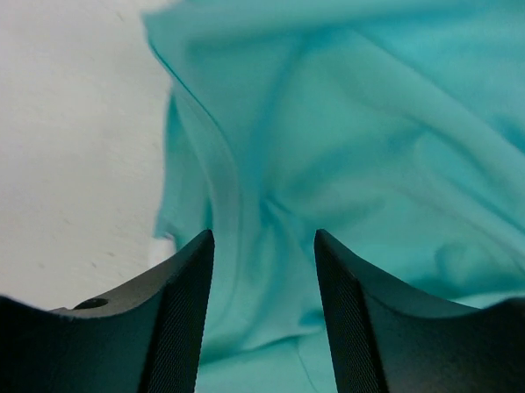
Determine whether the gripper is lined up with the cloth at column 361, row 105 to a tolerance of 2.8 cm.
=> Nope
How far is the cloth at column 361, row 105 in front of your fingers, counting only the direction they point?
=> About 7.2 cm
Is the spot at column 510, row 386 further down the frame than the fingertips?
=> Yep
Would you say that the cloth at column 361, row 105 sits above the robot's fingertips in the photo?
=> Yep
